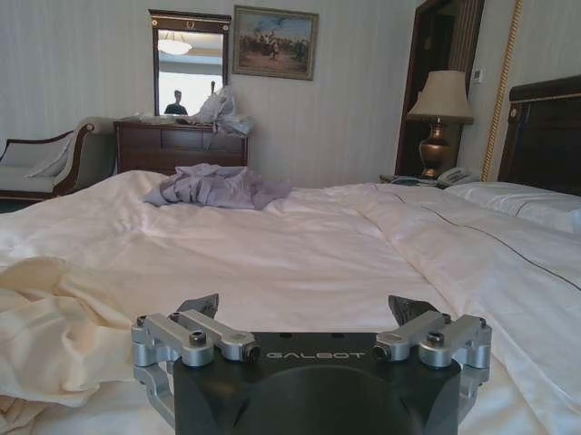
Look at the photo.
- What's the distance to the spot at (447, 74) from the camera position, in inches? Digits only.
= 90
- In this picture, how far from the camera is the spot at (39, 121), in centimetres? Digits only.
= 347
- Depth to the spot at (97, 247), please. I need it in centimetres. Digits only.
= 75
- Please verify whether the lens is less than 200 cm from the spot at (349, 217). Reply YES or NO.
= YES
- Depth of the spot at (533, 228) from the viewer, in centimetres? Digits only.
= 87
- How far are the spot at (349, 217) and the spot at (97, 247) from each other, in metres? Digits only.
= 0.73
